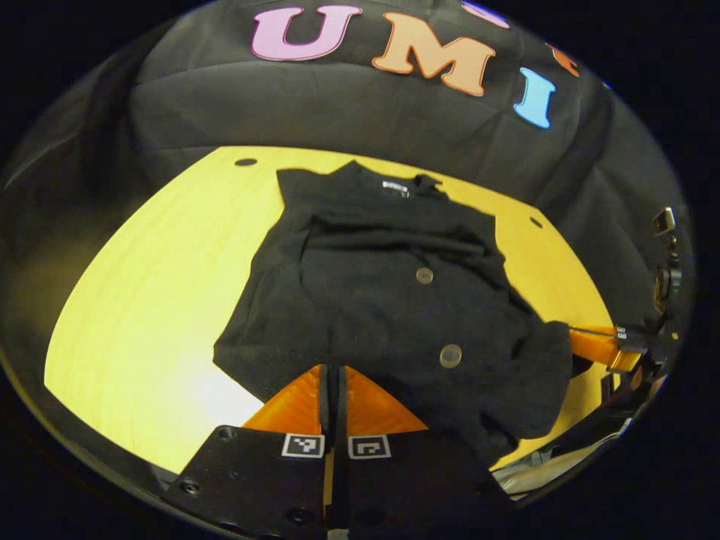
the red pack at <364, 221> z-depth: Not in the image.
